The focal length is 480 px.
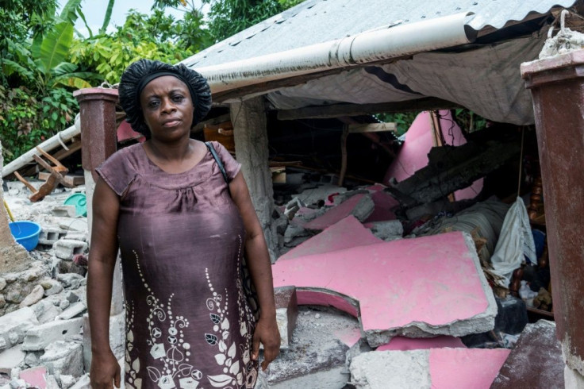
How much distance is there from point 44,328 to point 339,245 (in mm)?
2738

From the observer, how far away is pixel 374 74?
3.92 m

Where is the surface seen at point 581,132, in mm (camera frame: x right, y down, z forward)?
(738, -157, 1229)

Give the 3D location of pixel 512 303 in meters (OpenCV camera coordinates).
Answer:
(1.76, 0.87, 3.85)

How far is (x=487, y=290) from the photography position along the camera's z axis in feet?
10.8

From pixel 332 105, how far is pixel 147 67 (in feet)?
13.4

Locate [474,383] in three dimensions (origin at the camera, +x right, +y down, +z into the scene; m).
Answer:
(0.99, 1.03, 2.61)

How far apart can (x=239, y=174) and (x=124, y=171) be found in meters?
0.40

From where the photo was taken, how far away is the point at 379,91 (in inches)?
165

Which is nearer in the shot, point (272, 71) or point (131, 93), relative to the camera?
point (131, 93)

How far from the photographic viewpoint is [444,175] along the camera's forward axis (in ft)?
22.4

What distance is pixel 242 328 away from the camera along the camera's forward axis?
176cm

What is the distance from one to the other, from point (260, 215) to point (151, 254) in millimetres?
3746

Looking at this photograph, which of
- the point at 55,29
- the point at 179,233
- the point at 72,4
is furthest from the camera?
the point at 72,4

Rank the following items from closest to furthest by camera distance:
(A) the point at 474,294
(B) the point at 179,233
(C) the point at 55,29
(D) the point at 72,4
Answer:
(B) the point at 179,233 < (A) the point at 474,294 < (C) the point at 55,29 < (D) the point at 72,4

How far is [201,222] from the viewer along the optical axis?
1621 mm

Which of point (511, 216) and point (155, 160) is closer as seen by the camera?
point (155, 160)

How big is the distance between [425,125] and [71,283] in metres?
8.87

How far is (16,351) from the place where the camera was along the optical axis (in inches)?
160

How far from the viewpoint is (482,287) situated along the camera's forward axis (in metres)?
3.35

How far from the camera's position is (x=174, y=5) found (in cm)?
1464

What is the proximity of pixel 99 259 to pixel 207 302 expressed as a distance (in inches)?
15.5
